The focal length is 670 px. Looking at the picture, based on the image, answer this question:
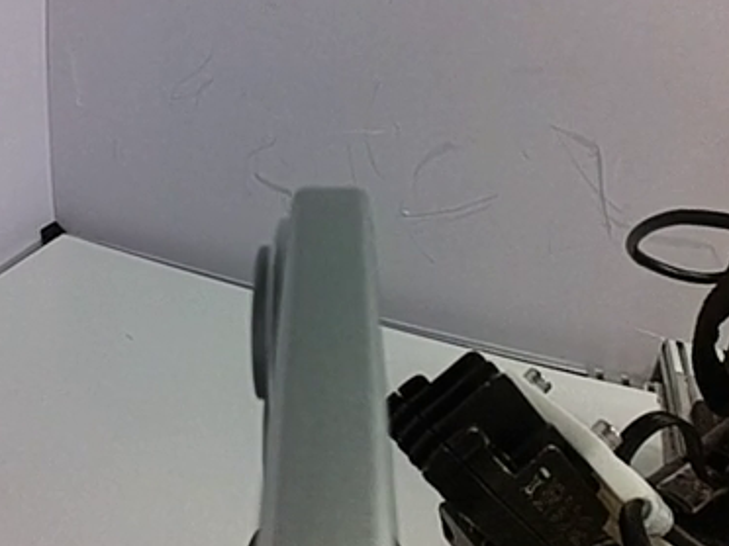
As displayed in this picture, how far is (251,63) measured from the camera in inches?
25.56

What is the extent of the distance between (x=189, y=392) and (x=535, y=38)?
44.3 cm

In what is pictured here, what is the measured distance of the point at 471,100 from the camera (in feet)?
2.006

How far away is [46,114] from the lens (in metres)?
0.737

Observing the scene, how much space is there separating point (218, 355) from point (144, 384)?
8.0cm

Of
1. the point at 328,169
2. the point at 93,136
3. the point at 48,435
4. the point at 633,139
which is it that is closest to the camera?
the point at 48,435

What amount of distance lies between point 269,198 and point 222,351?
0.185 meters

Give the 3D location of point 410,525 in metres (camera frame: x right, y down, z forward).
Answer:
(0.035, 0.183, 0.460)

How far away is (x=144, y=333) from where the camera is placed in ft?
2.043

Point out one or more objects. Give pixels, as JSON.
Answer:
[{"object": "phone", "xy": [324, 417]}]

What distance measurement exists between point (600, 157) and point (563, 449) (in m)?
0.533

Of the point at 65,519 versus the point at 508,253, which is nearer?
the point at 65,519

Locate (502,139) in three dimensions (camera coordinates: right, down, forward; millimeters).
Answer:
(133, -125, 620)

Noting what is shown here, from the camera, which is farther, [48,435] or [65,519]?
[48,435]

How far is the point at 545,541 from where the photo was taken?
0.124 metres

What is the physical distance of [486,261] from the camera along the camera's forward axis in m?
0.678

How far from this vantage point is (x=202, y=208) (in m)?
0.739

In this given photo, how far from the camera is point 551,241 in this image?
65.0cm
